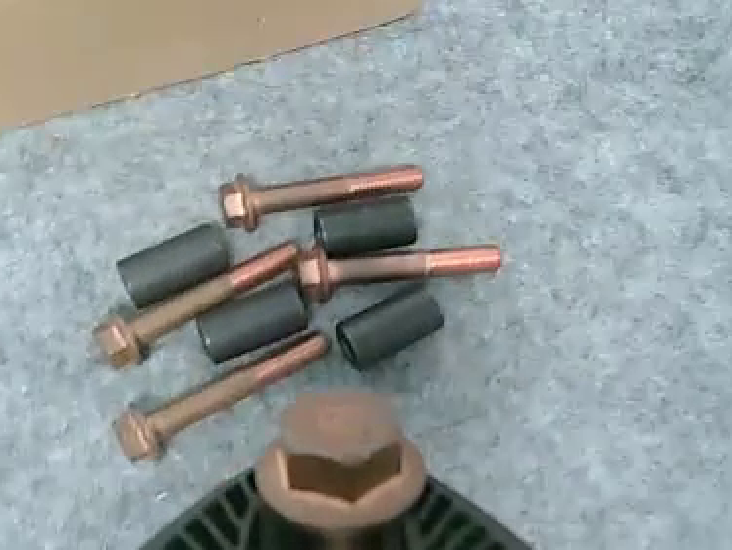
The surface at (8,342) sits 11.6 in from the camera.
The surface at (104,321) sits 11.9 in from the camera.
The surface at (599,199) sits 13.5 in from the camera.
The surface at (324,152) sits 13.3 in from the camera.
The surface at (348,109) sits 13.7 in from the camera.
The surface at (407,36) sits 14.3 in from the camera.
